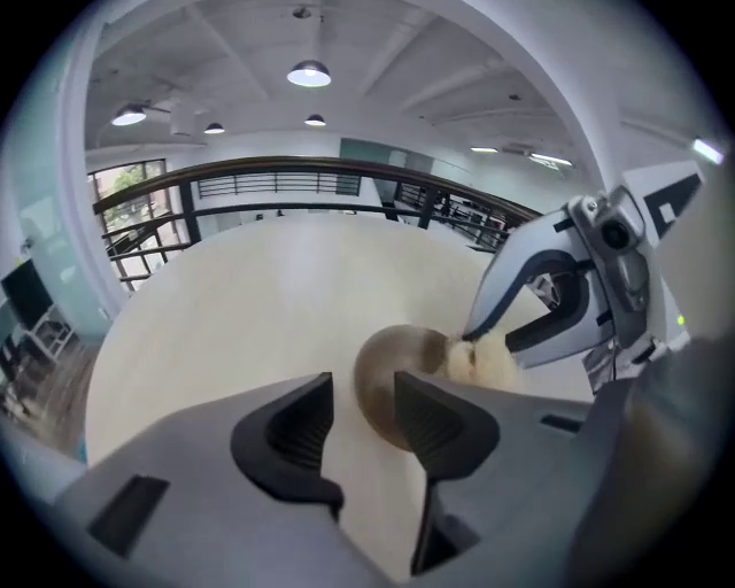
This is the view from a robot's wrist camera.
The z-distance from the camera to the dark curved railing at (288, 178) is 491.8 cm.
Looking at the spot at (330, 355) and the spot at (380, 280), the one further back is the spot at (380, 280).
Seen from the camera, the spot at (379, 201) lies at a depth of 483.3 cm.
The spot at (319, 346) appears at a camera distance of 19.6 cm.
